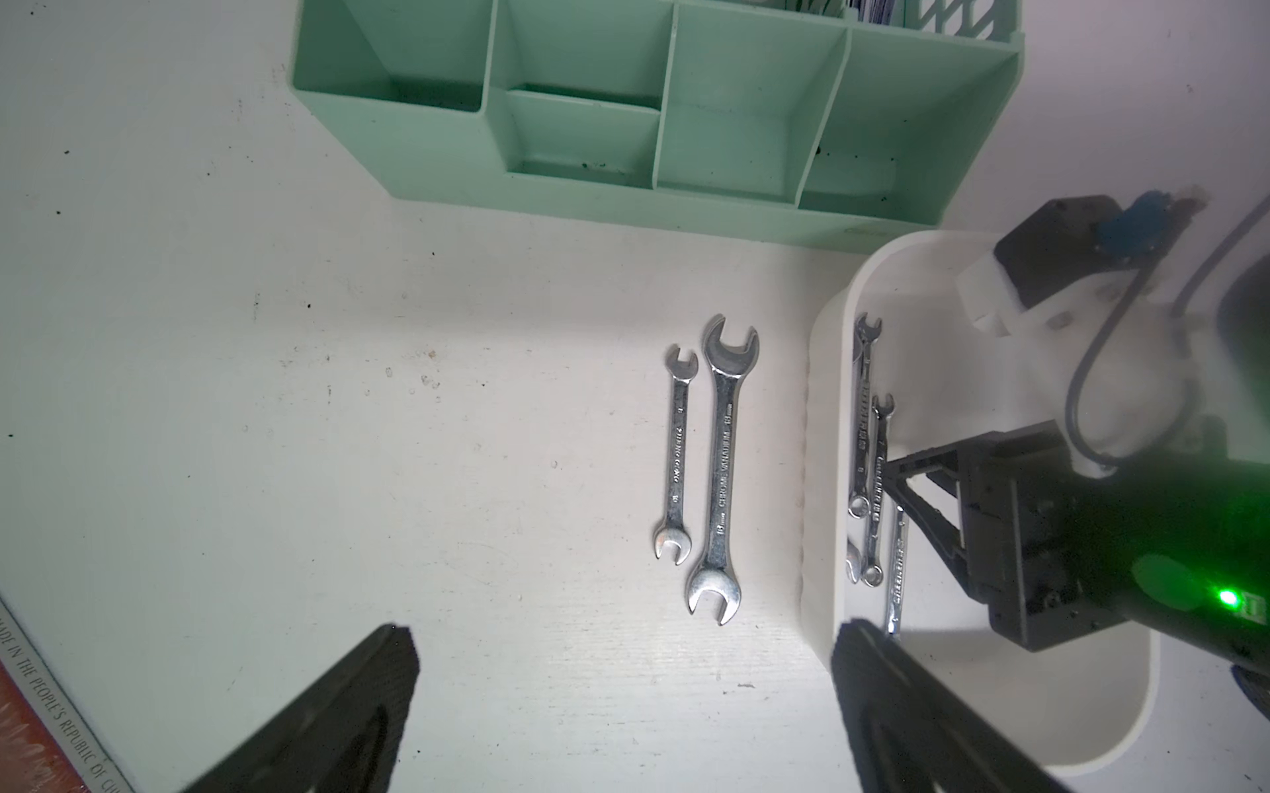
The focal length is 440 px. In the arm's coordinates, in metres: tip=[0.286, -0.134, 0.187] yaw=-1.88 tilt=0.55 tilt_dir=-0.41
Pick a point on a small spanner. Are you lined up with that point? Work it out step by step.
Small spanner: pixel (884, 411)
Where the gripper would land: (611, 503)
Gap right in the image: about 0.172 m
Gap up in the image: about 0.052 m
Image right, in the arm's axes = (cos(yaw), sin(yaw)) = (cos(-1.88), sin(-1.88)) = (-0.304, -0.953)
Image up, in the arm's axes = (-sin(yaw), cos(yaw)) = (0.953, -0.304)
Move = gap right * image right + gap up * image up = 0.172 * (-0.304, -0.953) + 0.052 * (0.953, -0.304) = (-0.003, -0.180) m
New position = tip + move = (0.286, -0.134) + (-0.003, -0.180) = (0.283, -0.314) m
Distance to move = sqrt((-0.003)^2 + (-0.180)^2) = 0.180 m
Lined up (within 0.02 m)? 0.180 >= 0.02, so no
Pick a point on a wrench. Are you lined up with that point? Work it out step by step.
Wrench: pixel (729, 361)
Where the gripper would land: (611, 503)
Gap right in the image: about 0.074 m
Gap up in the image: about 0.081 m
Image right, in the arm's axes = (cos(yaw), sin(yaw)) = (cos(-1.88), sin(-1.88)) = (-0.304, -0.953)
Image up, in the arm's axes = (-sin(yaw), cos(yaw)) = (0.953, -0.304)
Move = gap right * image right + gap up * image up = 0.074 * (-0.304, -0.953) + 0.081 * (0.953, -0.304) = (0.055, -0.095) m
New position = tip + move = (0.286, -0.134) + (0.055, -0.095) = (0.341, -0.229) m
Distance to move = sqrt(0.055^2 + (-0.095)^2) = 0.110 m
Lined up (within 0.02 m)? 0.110 >= 0.02, so no
